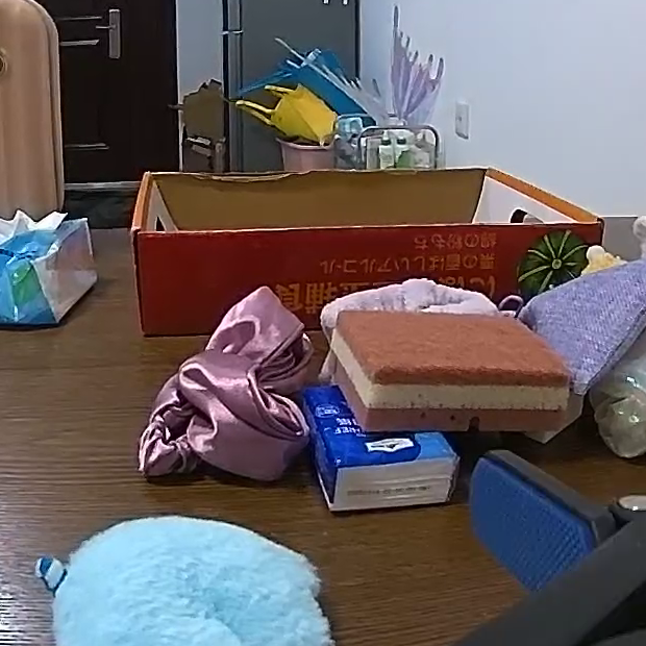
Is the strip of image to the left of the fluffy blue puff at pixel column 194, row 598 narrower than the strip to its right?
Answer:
yes
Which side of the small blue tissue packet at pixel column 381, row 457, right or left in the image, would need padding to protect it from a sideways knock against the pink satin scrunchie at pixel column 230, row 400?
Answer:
left
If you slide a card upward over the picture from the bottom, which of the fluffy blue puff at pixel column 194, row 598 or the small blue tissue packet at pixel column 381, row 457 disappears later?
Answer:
the small blue tissue packet
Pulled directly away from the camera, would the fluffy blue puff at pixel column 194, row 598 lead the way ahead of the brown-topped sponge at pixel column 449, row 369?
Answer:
no
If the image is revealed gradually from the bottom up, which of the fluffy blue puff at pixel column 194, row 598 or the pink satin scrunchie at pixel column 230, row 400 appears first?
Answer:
the fluffy blue puff
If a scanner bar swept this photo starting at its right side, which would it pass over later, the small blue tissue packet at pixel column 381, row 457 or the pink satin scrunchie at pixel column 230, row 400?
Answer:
the pink satin scrunchie
